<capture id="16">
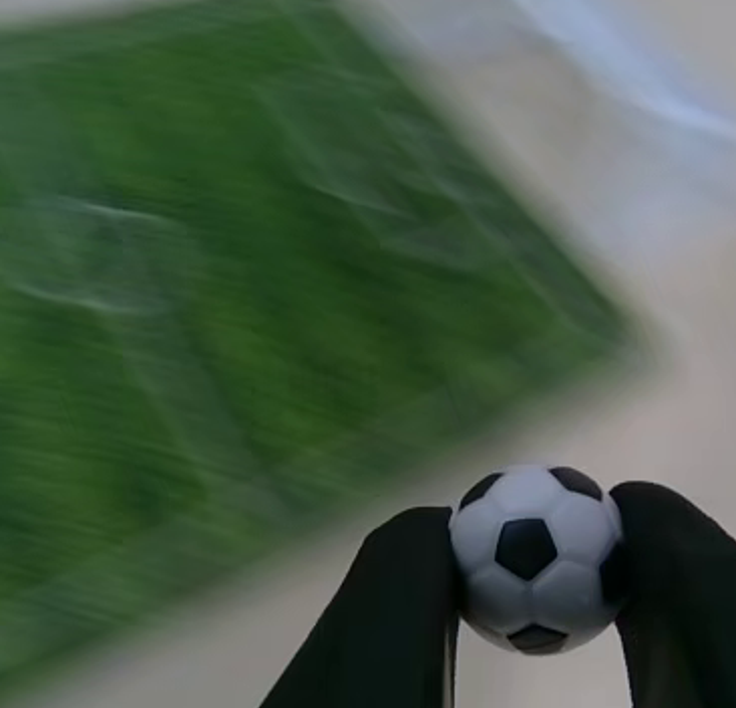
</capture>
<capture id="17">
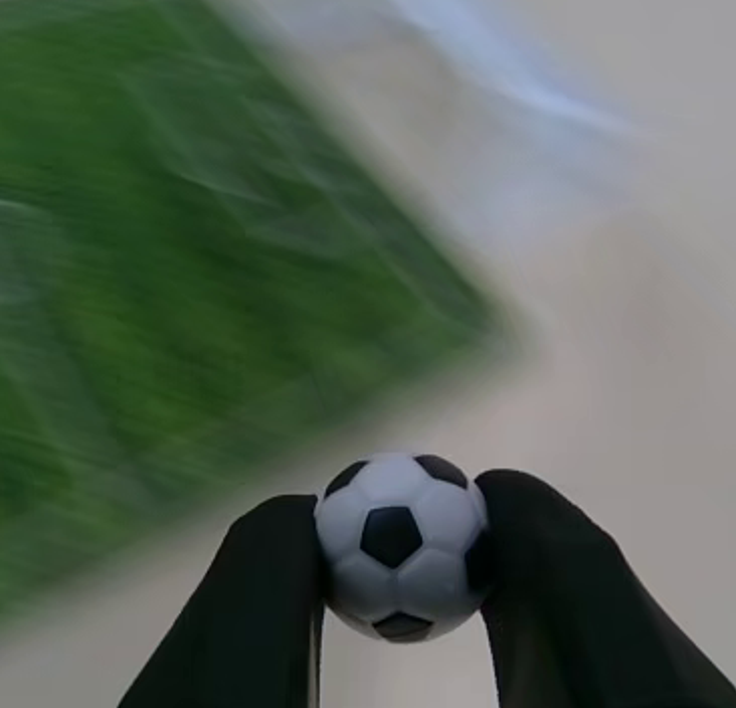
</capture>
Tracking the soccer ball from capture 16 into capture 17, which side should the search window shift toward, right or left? Left
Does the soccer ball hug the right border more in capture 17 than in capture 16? No
